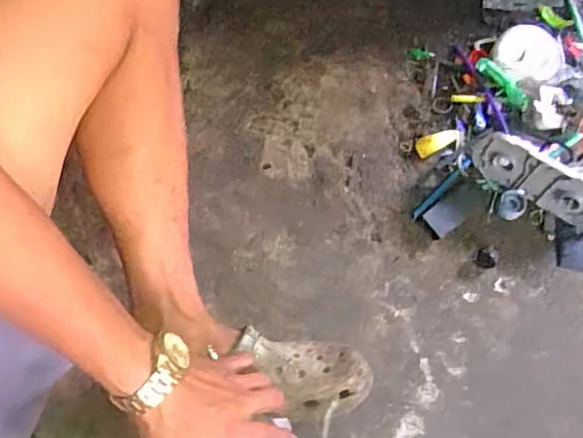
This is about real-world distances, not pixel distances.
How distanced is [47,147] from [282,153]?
381 millimetres

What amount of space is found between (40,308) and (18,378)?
108mm

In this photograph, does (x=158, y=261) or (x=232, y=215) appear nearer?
(x=158, y=261)

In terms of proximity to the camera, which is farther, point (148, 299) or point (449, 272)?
point (449, 272)

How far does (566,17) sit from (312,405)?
704mm

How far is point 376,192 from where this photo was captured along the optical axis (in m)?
0.78

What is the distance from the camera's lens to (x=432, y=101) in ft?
2.71

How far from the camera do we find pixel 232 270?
29.29 inches

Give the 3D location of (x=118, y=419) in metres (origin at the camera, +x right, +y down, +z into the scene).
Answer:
(-0.201, 0.233, 0.680)

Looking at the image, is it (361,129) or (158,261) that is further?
(361,129)

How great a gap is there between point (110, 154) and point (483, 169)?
19.15 inches

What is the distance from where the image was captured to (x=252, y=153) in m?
0.82

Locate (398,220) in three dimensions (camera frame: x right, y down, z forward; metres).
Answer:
(0.144, 0.002, 0.762)

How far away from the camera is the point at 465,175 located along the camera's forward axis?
76.9 cm

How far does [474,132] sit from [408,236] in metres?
0.18

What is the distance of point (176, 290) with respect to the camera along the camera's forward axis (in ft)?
1.96

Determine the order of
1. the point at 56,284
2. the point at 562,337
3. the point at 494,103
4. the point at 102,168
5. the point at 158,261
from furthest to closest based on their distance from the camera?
1. the point at 494,103
2. the point at 562,337
3. the point at 158,261
4. the point at 102,168
5. the point at 56,284

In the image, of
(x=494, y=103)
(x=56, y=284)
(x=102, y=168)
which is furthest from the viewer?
(x=494, y=103)

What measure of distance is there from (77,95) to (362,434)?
466 millimetres

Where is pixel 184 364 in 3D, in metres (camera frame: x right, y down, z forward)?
(-0.089, 0.121, 0.484)

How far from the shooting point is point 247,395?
52.1 cm

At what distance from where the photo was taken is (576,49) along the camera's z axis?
82.9cm

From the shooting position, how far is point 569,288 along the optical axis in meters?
0.71
